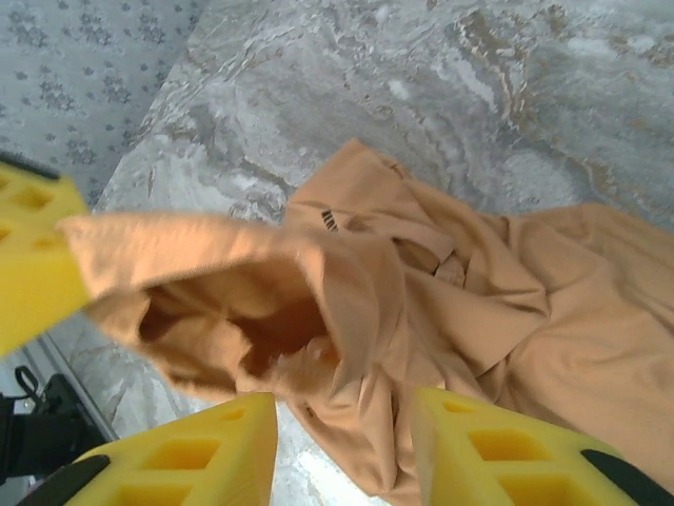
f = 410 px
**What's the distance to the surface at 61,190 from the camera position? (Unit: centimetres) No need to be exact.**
13 cm.

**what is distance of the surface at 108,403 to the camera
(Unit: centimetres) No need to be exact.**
47 cm.

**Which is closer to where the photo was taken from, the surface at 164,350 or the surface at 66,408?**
The surface at 164,350.

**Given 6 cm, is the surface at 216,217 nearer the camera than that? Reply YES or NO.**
NO.

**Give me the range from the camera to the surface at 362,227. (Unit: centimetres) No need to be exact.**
29 cm.

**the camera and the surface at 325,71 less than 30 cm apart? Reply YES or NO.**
NO.

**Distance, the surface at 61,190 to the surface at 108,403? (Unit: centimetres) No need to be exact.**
42 cm.

